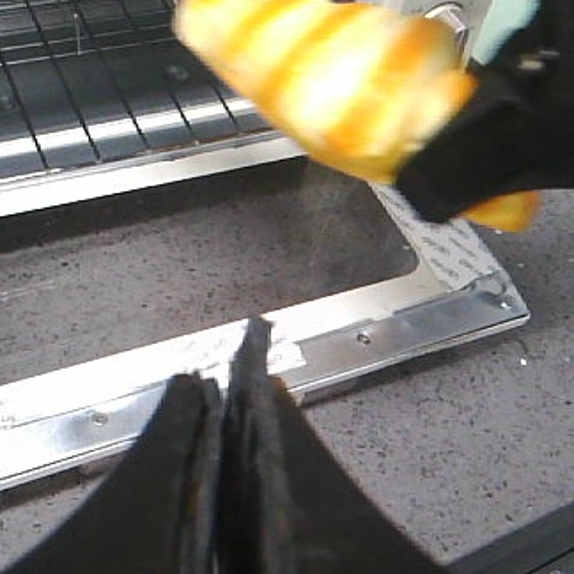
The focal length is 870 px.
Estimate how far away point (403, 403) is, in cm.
39.8
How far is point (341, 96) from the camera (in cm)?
30.4
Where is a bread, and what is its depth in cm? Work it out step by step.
Position in the image: (362, 80)
Edges: (266, 116), (364, 3)
Size in the image = sqrt((364 - 266)^2 + (116 - 3)^2) = 150 px
Actual size: about 5.5 cm
Distance from the camera = focal length * actual size / size in the image = 870 * 5.5 / 150 = 31.9 cm
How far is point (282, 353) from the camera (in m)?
0.37
